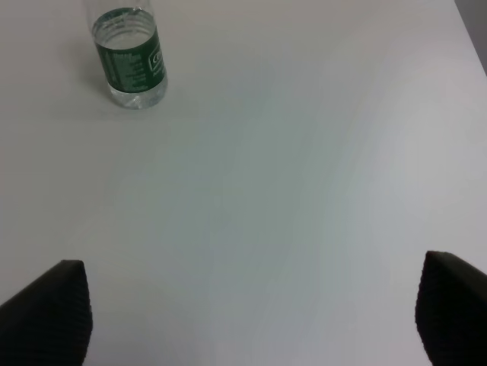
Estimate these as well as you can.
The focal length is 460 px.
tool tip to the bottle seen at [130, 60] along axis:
33.3 centimeters
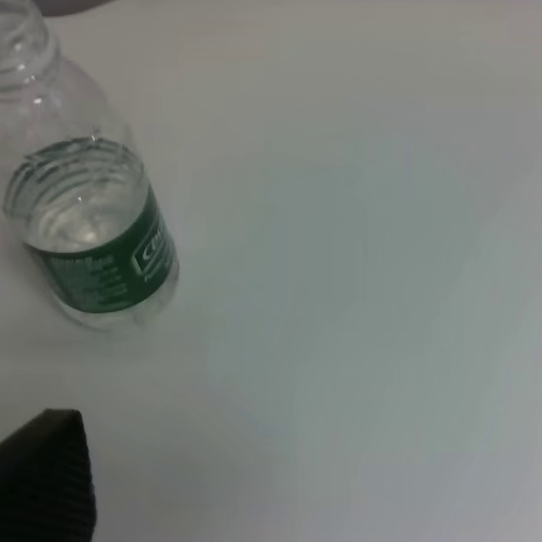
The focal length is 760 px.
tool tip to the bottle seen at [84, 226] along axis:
18.7 centimeters
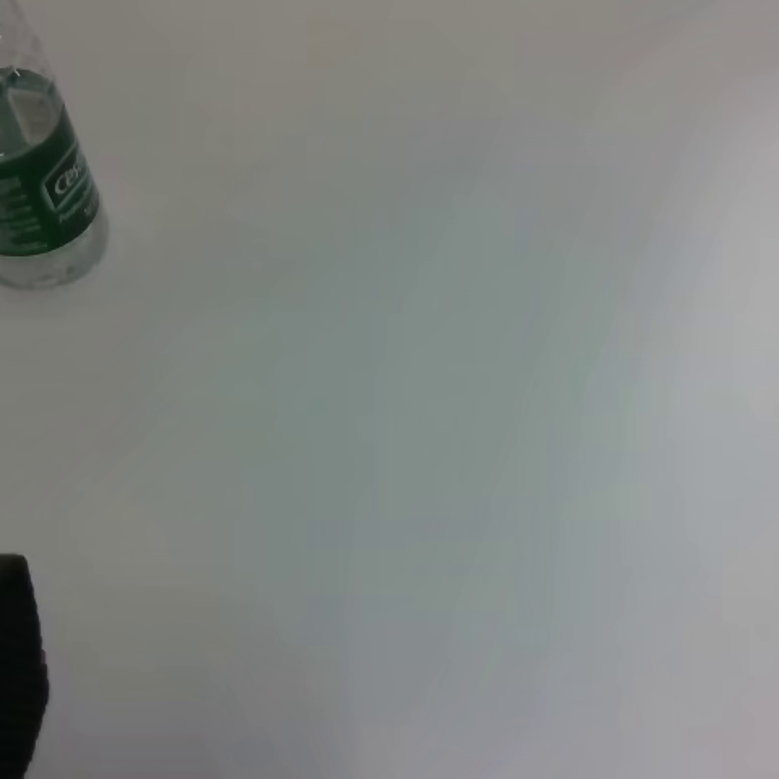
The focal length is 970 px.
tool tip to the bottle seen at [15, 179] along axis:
29.8 centimeters
